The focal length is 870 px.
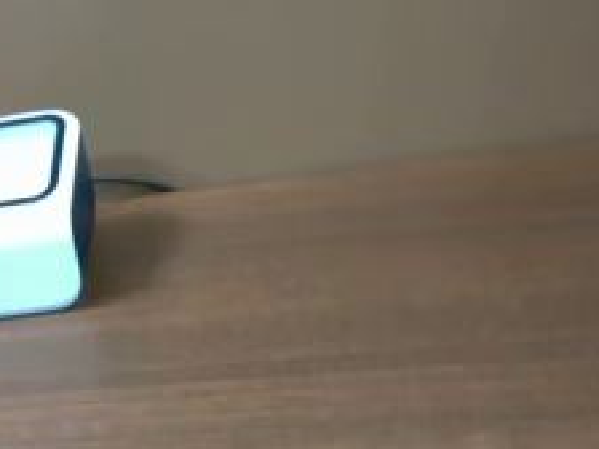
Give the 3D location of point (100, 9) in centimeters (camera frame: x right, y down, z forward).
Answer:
(-13.4, -14.4, 56.7)

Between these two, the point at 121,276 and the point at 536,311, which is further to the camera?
the point at 121,276

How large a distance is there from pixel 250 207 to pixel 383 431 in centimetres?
24.3

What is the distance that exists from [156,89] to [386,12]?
0.161 m

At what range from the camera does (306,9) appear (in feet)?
1.873

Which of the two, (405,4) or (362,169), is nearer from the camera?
(405,4)

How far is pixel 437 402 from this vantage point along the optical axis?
391 millimetres

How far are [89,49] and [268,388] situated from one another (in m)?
0.288

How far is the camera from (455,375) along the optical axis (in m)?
0.407

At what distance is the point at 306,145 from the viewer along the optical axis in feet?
2.018

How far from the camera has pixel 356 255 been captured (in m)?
0.515

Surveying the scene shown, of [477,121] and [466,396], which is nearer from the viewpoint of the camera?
[466,396]

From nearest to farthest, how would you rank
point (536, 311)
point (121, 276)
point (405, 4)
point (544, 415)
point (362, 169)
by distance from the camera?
point (544, 415), point (536, 311), point (121, 276), point (405, 4), point (362, 169)

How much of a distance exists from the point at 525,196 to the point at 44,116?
1.000 feet

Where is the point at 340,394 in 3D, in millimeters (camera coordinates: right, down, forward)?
(18, 78, 404)

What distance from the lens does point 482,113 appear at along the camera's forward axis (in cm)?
60.7

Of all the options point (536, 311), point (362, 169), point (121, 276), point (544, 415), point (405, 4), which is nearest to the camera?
point (544, 415)

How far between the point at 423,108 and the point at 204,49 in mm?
153

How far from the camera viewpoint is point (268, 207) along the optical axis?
1.920 ft

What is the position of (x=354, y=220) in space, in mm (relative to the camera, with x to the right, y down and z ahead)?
(32, -3, 553)

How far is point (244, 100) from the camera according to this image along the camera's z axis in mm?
599

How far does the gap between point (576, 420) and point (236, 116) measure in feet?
1.049

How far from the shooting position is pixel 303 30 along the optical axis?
1.895ft
